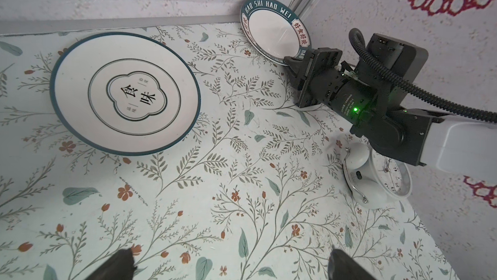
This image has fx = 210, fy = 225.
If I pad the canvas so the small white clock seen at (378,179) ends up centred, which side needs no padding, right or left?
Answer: left
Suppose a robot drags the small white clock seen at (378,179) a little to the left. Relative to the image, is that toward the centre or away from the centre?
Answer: toward the centre
